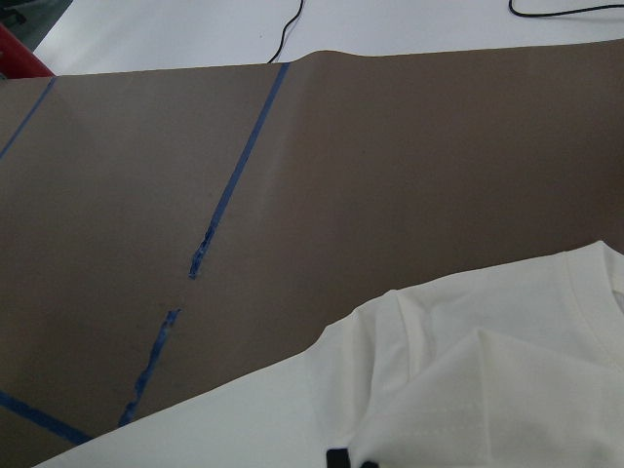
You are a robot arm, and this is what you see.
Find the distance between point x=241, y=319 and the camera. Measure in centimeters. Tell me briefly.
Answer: The z-distance from the camera to point x=241, y=319 is 35.0 centimeters.
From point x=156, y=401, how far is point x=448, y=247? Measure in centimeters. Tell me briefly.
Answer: Point x=156, y=401 and point x=448, y=247 sit about 24.5 centimeters from each other.
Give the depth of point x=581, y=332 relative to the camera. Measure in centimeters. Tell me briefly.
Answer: Point x=581, y=332 sits 26.1 centimeters from the camera.
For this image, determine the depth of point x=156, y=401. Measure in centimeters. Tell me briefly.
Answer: In this image, the depth of point x=156, y=401 is roughly 34.0 centimeters.
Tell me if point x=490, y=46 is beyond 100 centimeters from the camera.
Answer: No.
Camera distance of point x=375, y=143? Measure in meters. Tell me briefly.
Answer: Point x=375, y=143 lies at roughly 0.389 meters from the camera.
